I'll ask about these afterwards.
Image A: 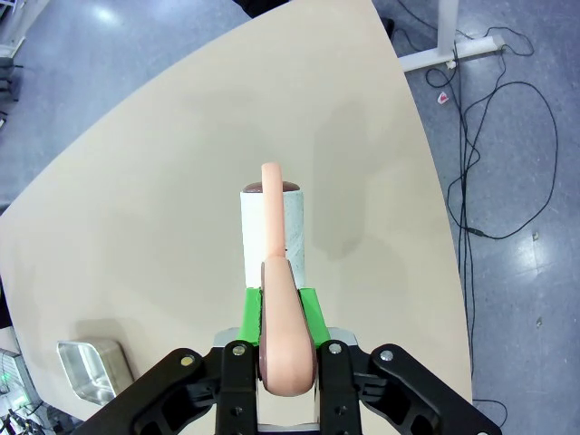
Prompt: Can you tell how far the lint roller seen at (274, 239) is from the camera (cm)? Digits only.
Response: 16.4

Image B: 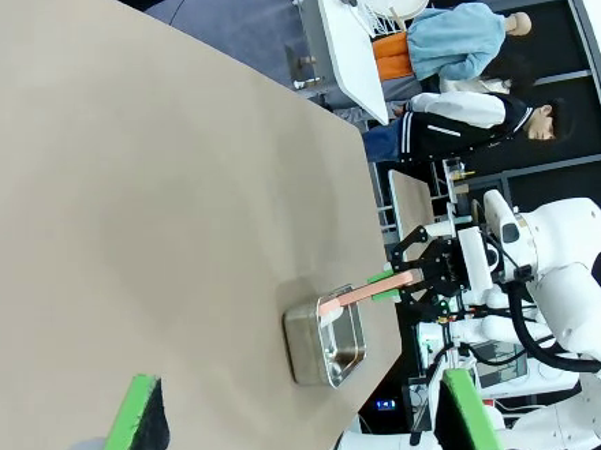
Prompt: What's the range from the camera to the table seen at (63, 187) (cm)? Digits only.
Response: 35.2

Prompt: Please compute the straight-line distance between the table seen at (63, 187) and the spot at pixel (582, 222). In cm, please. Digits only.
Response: 62.7

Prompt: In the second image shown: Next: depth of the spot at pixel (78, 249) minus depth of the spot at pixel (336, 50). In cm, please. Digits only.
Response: -95.2

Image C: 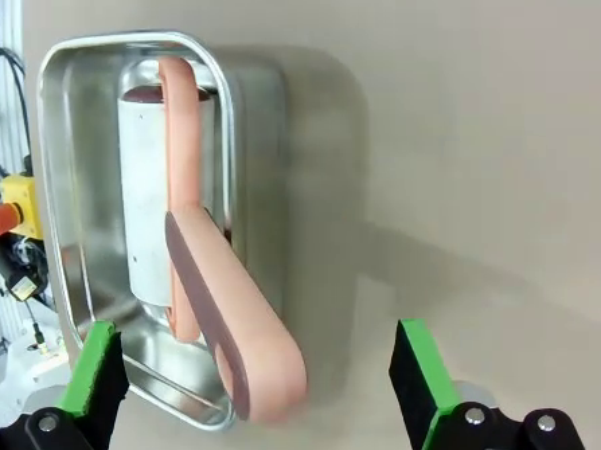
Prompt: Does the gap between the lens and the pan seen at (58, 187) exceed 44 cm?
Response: No

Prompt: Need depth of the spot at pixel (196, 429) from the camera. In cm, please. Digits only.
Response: 32.6

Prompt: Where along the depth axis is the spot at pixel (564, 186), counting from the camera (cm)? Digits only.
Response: 16.3

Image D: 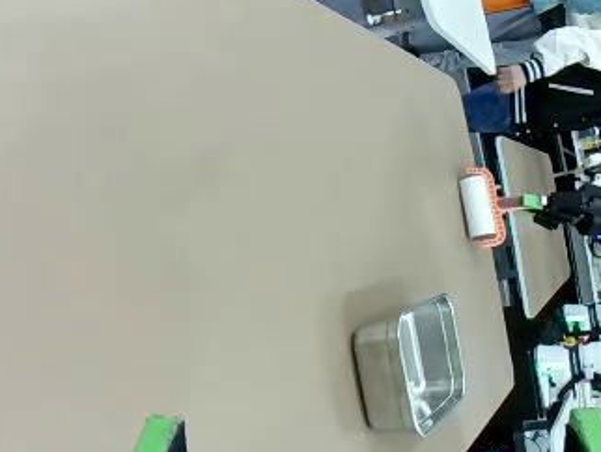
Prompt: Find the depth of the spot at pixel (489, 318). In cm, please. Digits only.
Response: 112.6

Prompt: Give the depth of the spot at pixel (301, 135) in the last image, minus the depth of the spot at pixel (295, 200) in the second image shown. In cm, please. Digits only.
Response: -13.4

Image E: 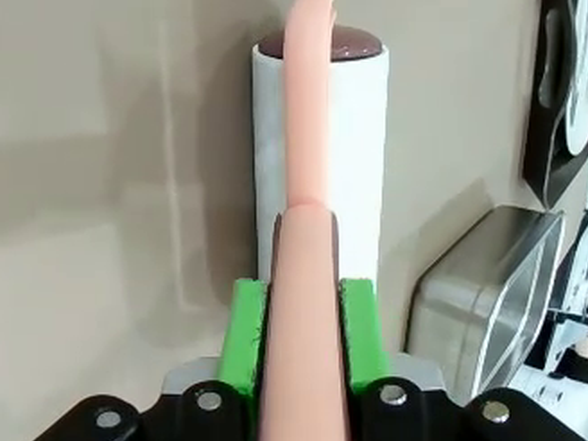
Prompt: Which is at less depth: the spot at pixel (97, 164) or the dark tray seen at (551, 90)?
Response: spot at pixel (97, 164)

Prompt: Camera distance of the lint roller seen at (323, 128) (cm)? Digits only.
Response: 16.3

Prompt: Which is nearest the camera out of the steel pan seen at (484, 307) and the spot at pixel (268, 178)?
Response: spot at pixel (268, 178)

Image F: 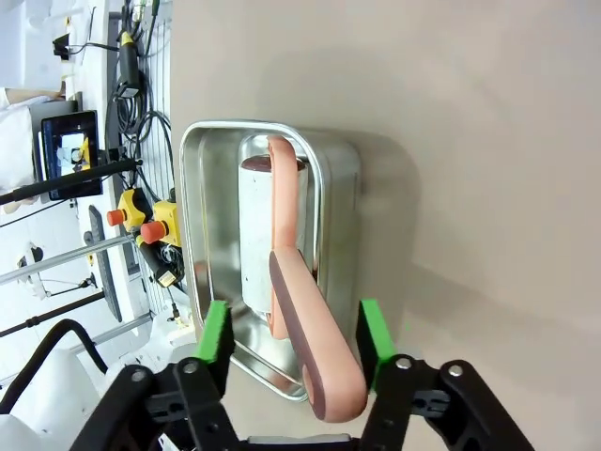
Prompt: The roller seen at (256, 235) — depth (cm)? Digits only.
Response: 21.1

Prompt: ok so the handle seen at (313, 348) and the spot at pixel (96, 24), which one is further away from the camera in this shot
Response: spot at pixel (96, 24)

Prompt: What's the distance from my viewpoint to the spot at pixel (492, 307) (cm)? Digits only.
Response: 16.7

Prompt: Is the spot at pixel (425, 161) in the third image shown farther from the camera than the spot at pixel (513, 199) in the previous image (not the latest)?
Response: No

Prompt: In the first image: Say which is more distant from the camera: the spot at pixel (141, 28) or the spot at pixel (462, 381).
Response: spot at pixel (141, 28)

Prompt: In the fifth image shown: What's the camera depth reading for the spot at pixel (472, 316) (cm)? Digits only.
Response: 37.4

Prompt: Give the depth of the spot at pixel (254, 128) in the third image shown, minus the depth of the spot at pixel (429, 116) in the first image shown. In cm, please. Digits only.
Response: -87.7

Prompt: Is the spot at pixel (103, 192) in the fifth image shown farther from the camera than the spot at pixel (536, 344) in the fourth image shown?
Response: No

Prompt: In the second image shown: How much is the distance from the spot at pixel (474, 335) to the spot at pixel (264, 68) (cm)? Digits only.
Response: 207.5

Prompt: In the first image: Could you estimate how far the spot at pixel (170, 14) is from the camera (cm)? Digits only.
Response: 147.6

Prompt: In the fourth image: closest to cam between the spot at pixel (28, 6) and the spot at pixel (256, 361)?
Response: spot at pixel (28, 6)

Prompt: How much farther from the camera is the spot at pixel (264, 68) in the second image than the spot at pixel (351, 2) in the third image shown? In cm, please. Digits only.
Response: 291.8

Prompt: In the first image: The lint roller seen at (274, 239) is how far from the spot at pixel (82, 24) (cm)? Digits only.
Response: 276.5

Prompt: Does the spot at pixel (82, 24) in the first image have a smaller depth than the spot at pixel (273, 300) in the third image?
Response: No

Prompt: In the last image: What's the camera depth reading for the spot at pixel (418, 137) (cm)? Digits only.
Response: 17.3

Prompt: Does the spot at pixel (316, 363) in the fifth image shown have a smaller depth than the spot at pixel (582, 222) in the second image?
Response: Yes

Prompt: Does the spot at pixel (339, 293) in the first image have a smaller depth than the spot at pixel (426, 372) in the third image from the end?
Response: Yes

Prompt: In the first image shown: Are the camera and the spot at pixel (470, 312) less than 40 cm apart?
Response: No

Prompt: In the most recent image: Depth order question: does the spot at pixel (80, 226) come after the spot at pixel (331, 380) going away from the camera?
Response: Yes

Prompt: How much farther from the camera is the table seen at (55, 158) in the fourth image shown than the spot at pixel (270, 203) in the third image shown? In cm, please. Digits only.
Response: 16.1

